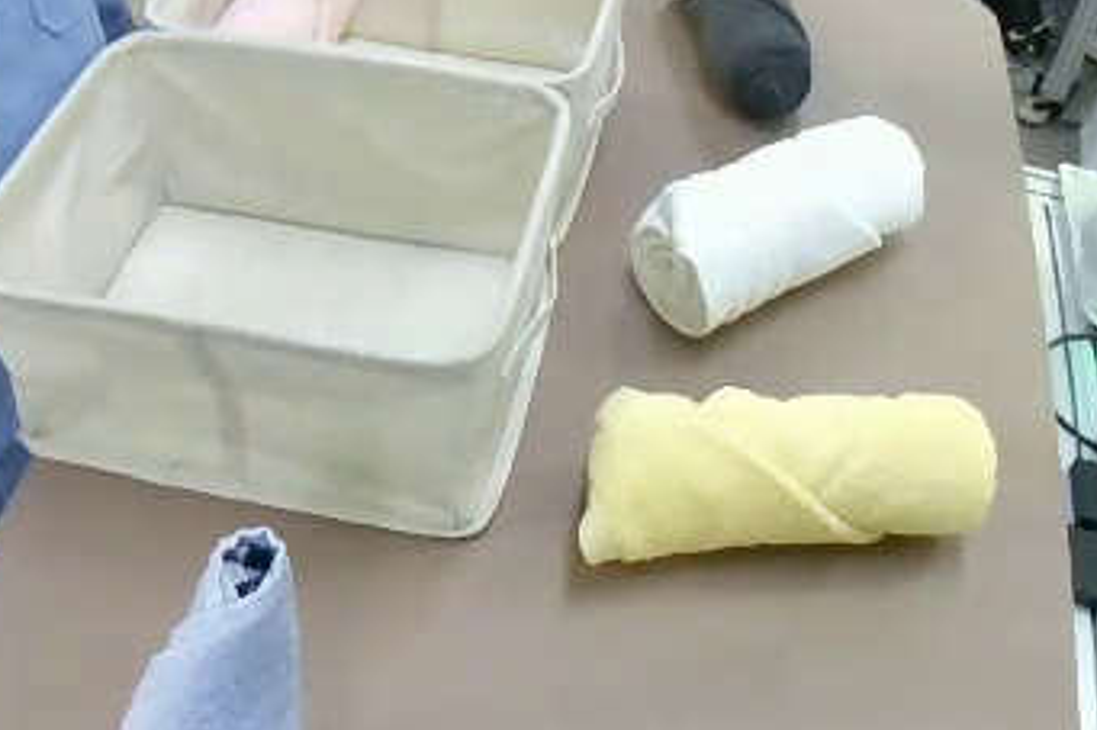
- If a banner gradually covered the image from the bottom up, which of the yellow roll seen at column 735, row 471 or the white roll seen at column 735, row 236 would be hidden first?
= the yellow roll
- If this photo were turned upside down, which would then appear higher in it: the yellow roll seen at column 735, row 471 or the white roll seen at column 735, row 236?
= the yellow roll
- Does dragging the white roll seen at column 735, row 236 rightward take it away from the middle of the image?
= yes
- Would cropping away the left half of this picture keep the yellow roll seen at column 735, row 471 in view?
= yes
- Sweeping your eyes across from the right edge, would the yellow roll seen at column 735, row 471 be seen before or after the midpoint?
= before
